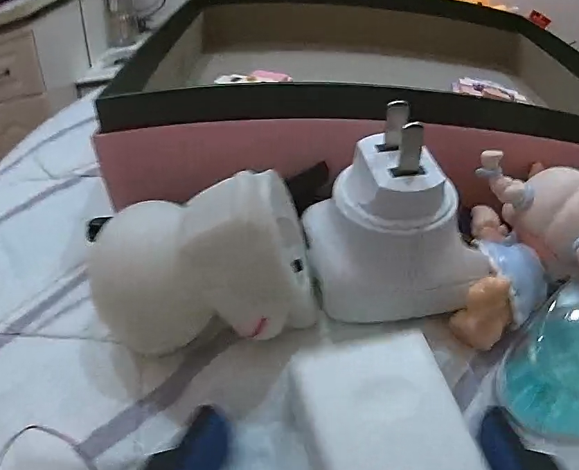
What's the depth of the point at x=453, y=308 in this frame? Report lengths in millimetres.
Around 128 millimetres.
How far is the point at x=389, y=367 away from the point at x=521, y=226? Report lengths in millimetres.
Around 72 millimetres.
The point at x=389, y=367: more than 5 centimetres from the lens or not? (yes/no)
Yes.
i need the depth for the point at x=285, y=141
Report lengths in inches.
Around 6.0 inches.
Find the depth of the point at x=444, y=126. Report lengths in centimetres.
Around 14.7 centimetres.
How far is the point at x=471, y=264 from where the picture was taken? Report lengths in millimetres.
Around 124 millimetres.
